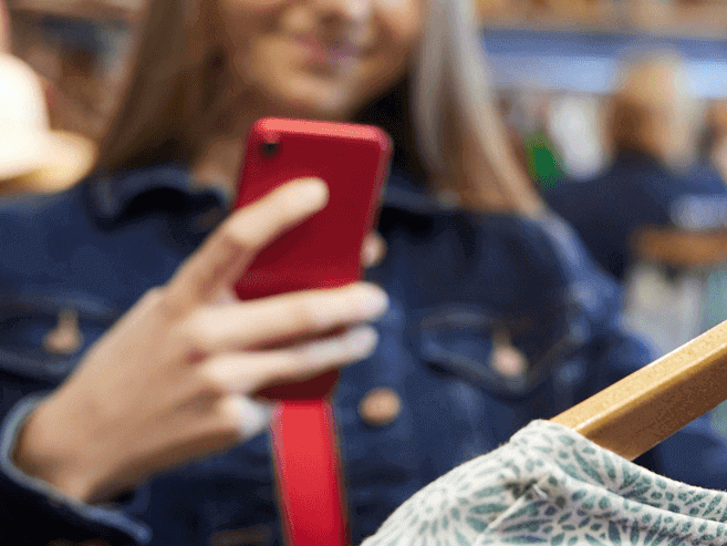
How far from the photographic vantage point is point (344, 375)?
2.70ft

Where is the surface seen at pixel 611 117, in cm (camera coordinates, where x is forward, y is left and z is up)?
(239, -61, 39)

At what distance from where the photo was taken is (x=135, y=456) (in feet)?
1.94

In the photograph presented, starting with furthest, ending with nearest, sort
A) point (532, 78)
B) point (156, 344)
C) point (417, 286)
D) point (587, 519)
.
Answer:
point (532, 78), point (417, 286), point (156, 344), point (587, 519)

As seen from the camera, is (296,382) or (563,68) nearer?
(296,382)

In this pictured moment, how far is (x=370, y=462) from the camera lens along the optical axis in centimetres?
79

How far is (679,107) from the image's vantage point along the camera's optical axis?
2.38 m

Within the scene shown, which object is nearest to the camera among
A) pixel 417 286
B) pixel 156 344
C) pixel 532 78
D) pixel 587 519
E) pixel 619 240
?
pixel 587 519

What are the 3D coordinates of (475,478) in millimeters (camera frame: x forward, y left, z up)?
(308, -35, -64)

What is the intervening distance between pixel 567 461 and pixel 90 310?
1.99ft

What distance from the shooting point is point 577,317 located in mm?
825

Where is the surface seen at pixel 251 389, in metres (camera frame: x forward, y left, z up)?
(0.59, 0.06, -0.07)

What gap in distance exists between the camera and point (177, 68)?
0.88 m

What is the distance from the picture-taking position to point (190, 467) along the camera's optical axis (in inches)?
30.6

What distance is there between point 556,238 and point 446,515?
60 cm

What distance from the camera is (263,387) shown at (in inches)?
24.6

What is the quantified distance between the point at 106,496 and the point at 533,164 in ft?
7.03

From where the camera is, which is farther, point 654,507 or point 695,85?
point 695,85

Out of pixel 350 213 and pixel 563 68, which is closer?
pixel 350 213

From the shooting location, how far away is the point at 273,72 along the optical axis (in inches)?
32.1

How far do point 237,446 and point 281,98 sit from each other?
0.28 metres

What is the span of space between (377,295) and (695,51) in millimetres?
2827

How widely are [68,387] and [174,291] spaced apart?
0.09 metres
